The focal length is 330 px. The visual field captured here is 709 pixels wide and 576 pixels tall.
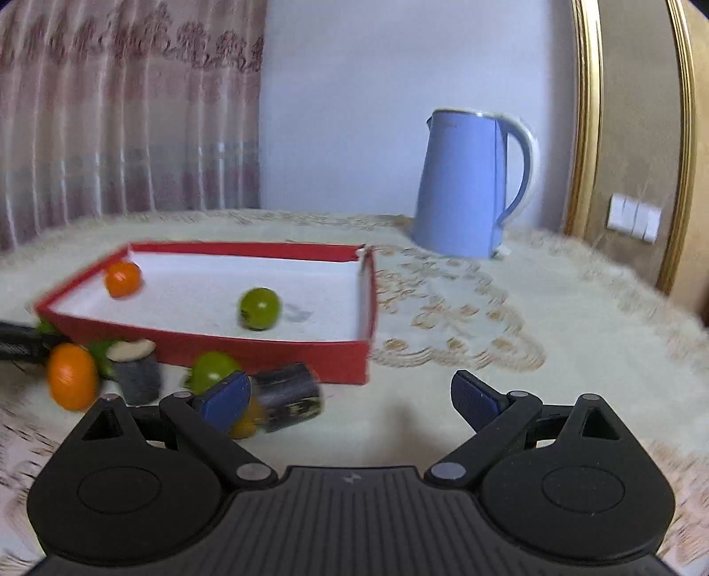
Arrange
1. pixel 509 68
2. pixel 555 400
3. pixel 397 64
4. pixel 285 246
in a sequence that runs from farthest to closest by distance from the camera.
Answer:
pixel 397 64, pixel 509 68, pixel 285 246, pixel 555 400

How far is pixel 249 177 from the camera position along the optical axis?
1.359 metres

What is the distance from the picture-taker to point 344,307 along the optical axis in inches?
12.29

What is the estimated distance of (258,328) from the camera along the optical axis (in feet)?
0.864

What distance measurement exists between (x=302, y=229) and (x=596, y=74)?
899mm

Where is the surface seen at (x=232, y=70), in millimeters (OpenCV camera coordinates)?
(-494, -935, 1086)

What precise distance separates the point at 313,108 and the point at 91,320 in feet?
3.966

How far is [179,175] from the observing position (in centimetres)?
104.6

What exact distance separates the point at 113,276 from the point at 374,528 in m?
0.357

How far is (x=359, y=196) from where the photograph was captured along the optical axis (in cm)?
121.4

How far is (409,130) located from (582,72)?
2.041 ft

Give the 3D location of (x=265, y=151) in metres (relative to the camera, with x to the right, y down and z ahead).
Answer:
(-0.371, -0.619, 1.308)

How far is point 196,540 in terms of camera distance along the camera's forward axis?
0.117 ft

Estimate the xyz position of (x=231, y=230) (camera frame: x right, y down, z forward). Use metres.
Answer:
(-0.208, -0.111, 0.545)

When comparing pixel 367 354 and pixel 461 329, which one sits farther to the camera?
pixel 461 329

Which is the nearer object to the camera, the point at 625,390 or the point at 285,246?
the point at 625,390

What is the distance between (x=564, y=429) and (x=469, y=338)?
219mm

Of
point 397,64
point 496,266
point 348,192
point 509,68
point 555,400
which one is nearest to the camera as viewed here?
point 555,400

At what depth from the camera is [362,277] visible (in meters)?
0.370

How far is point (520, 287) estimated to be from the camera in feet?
1.275

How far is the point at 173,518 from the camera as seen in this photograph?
39mm

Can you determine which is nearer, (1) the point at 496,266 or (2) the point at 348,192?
(1) the point at 496,266

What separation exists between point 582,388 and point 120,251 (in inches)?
20.34
